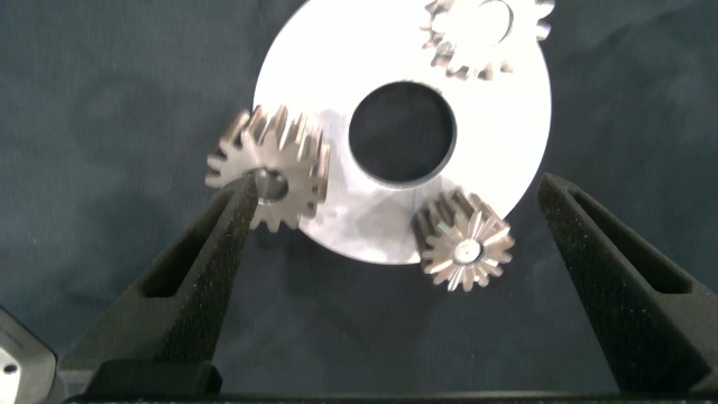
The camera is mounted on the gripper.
the surface at (x=368, y=79) z distance from camera (mm):
162
depth of the surface at (x=414, y=184) (mm):
183
the surface at (x=84, y=379) / the surface at (x=367, y=115) distance (mm):
141
the surface at (x=121, y=170) distance to camera (mm):
181
